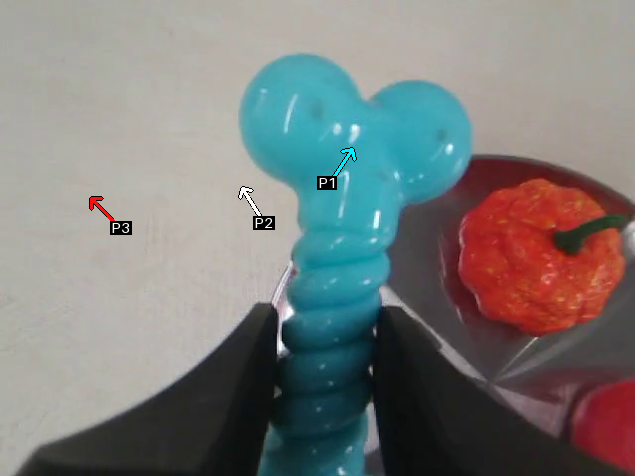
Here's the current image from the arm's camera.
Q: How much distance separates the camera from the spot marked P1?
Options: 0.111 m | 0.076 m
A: 0.111 m
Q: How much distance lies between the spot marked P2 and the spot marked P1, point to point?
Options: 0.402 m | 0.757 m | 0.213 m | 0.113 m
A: 0.213 m
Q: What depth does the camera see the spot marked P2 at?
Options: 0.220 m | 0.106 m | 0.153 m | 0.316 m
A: 0.316 m
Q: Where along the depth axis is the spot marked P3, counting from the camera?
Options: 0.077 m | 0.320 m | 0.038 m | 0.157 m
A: 0.320 m
